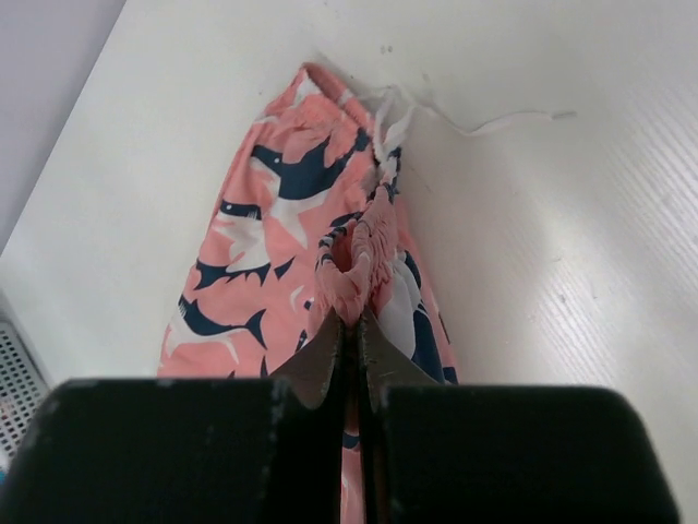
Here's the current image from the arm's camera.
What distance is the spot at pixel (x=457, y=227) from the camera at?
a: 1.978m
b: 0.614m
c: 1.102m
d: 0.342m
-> d
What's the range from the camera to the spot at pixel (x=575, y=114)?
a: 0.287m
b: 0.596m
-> a
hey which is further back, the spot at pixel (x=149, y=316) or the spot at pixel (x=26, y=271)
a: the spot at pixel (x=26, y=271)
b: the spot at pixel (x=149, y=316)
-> a
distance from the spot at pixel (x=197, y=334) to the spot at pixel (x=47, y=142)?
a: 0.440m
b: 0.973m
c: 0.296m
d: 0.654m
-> c
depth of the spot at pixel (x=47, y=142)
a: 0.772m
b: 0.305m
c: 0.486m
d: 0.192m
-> c
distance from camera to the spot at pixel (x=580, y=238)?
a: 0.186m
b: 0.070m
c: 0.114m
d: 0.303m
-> d
